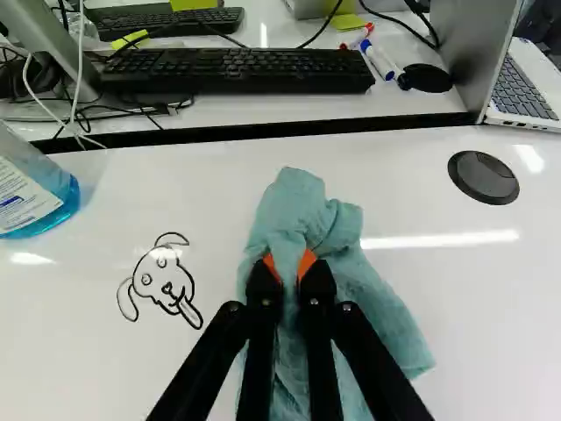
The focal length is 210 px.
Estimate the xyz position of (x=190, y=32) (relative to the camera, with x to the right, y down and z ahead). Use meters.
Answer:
(-0.209, -0.397, 0.437)

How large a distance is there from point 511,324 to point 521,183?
0.629ft

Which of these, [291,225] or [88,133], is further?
[88,133]

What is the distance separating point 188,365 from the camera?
9.3 cm

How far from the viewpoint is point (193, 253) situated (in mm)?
227

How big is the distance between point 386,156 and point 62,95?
493 mm

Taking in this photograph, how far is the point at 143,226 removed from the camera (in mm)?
242

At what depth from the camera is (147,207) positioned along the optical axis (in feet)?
0.829

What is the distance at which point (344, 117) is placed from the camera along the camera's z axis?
32.3cm

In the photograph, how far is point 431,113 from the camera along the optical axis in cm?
32.7

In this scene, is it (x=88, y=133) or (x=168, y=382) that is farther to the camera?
(x=88, y=133)

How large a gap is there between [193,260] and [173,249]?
2.7 cm

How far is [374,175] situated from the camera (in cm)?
27.6

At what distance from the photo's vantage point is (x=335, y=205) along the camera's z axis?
17.6 cm

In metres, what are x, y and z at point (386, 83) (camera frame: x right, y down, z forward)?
(0.171, -0.236, 0.363)

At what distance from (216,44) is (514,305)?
2.027 ft
